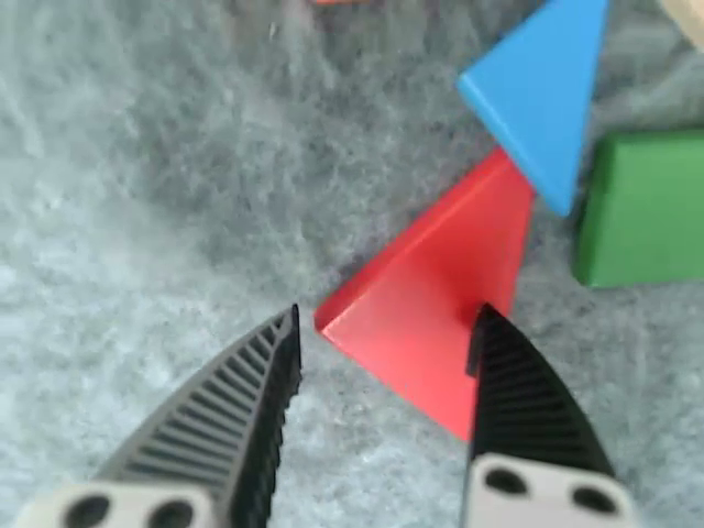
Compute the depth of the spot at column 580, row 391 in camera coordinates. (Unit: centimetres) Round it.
13 cm.
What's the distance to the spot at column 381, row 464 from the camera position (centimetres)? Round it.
14 cm.
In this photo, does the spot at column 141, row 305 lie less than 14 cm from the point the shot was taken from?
Yes.
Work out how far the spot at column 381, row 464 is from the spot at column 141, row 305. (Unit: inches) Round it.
3 in.
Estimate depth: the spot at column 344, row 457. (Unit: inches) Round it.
6 in.
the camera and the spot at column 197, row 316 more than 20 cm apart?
No.
